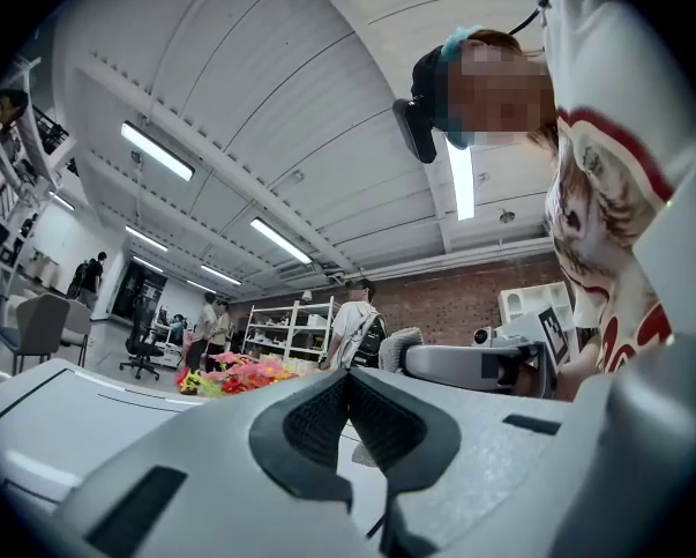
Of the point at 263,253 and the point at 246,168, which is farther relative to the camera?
the point at 263,253

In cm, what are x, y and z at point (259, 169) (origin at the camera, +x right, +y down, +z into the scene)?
(-113.8, -142.3, 190.2)

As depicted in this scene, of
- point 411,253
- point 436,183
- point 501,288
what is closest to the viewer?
point 436,183

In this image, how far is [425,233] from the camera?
8.914ft

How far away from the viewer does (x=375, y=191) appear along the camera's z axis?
6.972 feet

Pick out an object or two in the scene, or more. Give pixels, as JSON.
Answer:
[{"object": "blooms", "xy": [233, 374]}]

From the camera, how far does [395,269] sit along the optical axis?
10.254 ft

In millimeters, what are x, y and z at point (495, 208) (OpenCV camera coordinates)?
(2071, -999, 1942)

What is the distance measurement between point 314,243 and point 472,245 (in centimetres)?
280.2

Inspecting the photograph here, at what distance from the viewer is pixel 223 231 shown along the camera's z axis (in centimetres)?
314.6

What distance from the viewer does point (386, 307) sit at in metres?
3.26

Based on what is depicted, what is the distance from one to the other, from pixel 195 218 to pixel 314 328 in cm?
331.8

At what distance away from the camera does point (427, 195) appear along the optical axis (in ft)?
6.75

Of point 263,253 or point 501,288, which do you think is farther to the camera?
point 263,253

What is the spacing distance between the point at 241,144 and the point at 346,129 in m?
1.24

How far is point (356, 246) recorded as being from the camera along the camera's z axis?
3288 millimetres

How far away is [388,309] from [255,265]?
11.033 ft

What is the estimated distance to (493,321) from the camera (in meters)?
2.18
